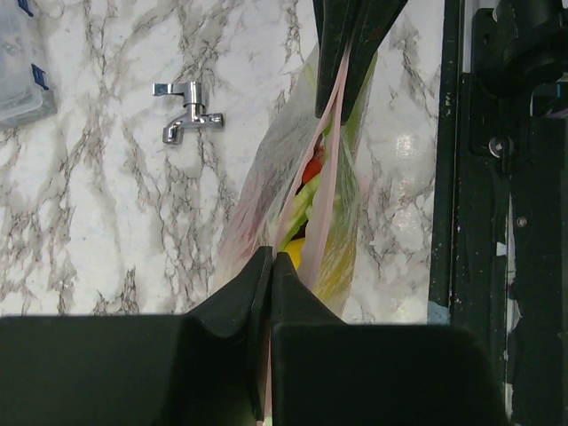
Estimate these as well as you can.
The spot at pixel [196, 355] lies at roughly 0.04 m from the camera.
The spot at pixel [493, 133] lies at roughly 0.44 m from the camera.
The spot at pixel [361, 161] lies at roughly 0.45 m from the camera.
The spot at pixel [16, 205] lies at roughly 0.48 m from the camera.
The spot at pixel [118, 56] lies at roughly 0.50 m from the camera.
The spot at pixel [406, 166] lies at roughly 0.45 m from the camera.
